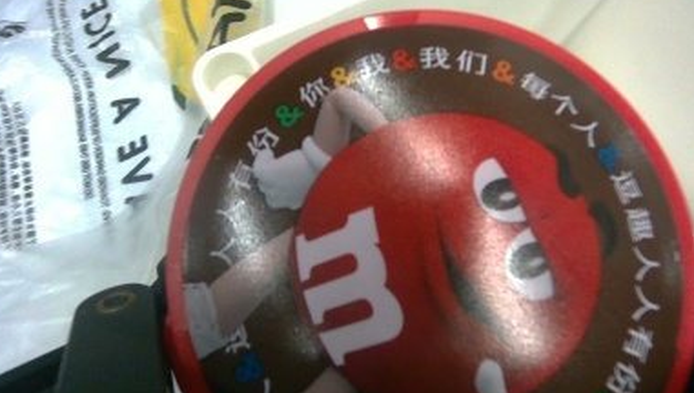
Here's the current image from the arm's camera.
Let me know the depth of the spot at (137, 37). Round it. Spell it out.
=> Twenty centimetres
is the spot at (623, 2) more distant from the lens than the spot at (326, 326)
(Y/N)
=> Y
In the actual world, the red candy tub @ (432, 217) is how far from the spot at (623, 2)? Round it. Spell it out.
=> Twenty centimetres
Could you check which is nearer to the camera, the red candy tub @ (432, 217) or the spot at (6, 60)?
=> The red candy tub @ (432, 217)
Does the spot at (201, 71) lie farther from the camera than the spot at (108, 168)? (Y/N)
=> N
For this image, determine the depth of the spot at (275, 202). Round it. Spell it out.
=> Four centimetres
